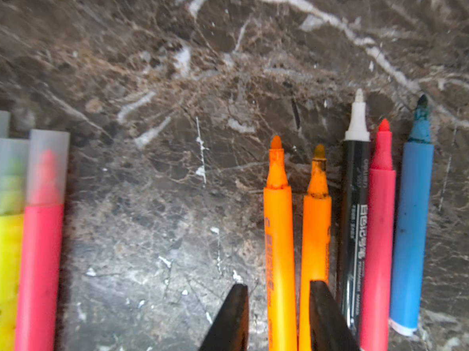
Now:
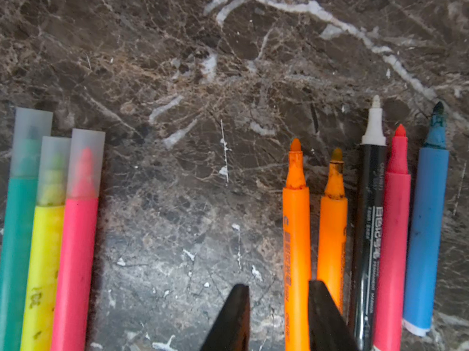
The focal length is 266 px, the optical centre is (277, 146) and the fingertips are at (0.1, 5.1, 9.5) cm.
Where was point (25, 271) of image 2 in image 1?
out of view
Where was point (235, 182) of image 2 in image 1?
[213, 183]
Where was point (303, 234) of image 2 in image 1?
[286, 235]
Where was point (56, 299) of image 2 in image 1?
[18, 316]
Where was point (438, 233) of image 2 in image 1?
[424, 230]
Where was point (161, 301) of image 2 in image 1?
[136, 311]
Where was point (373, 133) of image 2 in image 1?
[357, 128]
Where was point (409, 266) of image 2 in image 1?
[395, 265]
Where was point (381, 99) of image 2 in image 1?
[364, 92]
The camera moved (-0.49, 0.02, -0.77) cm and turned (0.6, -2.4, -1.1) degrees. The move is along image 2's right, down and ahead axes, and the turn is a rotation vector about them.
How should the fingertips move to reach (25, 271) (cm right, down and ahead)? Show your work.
In image 1: out of view, so can't triangulate
Depth: about 14.6 cm
Right of the camera: about -13.9 cm
Down from the camera: about 6.4 cm
Offset = (right, down, depth) - fingertips = (-13.9, 6.4, 14.6) - (0.1, 5.1, 9.5) = (-14.0, 1.3, 5.1) cm
Between the fingers? no
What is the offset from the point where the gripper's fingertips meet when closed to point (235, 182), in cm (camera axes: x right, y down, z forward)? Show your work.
In image 1: (213, 183)
Lens distortion: small
Corrected for the turn = (213, 183) rotated by (-0.6, 2.4, 1.1) degrees = (224, 184)
Disparity in x = 224 - 235 = -11 px
Pixels from centre = 224 - 277 = -53 px
Depth = (focal length * move right - pixels from centre * move ahead) / disparity = (266 * (-0.49) - (-53) * (-0.77)) / (-11) = (-130.34 - 40.81) / (-11) = -171.15 / (-11) = 15.6 cm
Right of the camera: about -2.5 cm
Down from the camera: about 1.9 cm
Offset = (right, down, depth) - fingertips = (-2.5, 1.9, 15.6) - (0.1, 5.1, 9.5) = (-2.6, -3.2, 6.1) cm
Between the fingers? no
